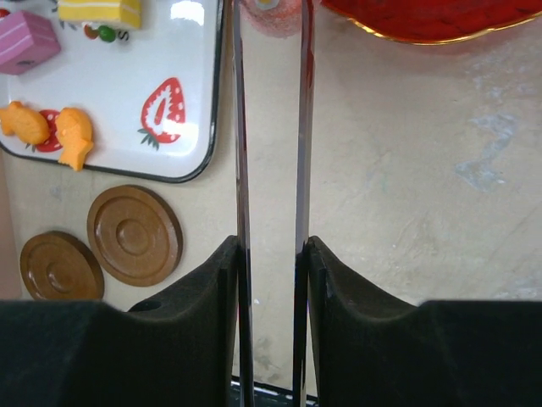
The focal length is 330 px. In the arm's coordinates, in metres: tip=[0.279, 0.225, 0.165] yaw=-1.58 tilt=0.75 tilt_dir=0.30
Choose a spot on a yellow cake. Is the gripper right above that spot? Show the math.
Yellow cake: pixel (121, 14)
Spot straight below the gripper: (322, 195)
Error right in the image: about -0.162 m
Error up in the image: about 0.151 m
Image right, in the arm's axes = (cos(yaw), sin(yaw)) = (cos(-1.58), sin(-1.58)) = (-0.009, -1.000)
Image up, in the arm's axes = (-sin(yaw), cos(yaw)) = (1.000, -0.009)
Move = error right * image right + error up * image up = -0.162 * (-0.009, -1.000) + 0.151 * (1.000, -0.009) = (0.152, 0.161) m
Target = tip + move = (0.279, 0.225) + (0.152, 0.161) = (0.431, 0.386) m
Length of the move = sqrt(0.152^2 + 0.161^2) = 0.221 m
Lined up (within 0.02 m)? 0.221 >= 0.02, so no
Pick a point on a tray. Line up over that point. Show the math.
Tray: pixel (158, 67)
Spot straight below the gripper: (322, 195)
Error right in the image: about -0.149 m
Error up in the image: about 0.115 m
Image right, in the arm's axes = (cos(yaw), sin(yaw)) = (cos(-1.58), sin(-1.58)) = (-0.009, -1.000)
Image up, in the arm's axes = (-sin(yaw), cos(yaw)) = (1.000, -0.009)
Move = error right * image right + error up * image up = -0.149 * (-0.009, -1.000) + 0.115 * (1.000, -0.009) = (0.116, 0.148) m
Target = tip + move = (0.279, 0.225) + (0.116, 0.148) = (0.395, 0.373) m
Length of the move = sqrt(0.116^2 + 0.148^2) = 0.188 m
Lined up before the move (within 0.02 m)? 0.188 >= 0.02, so no
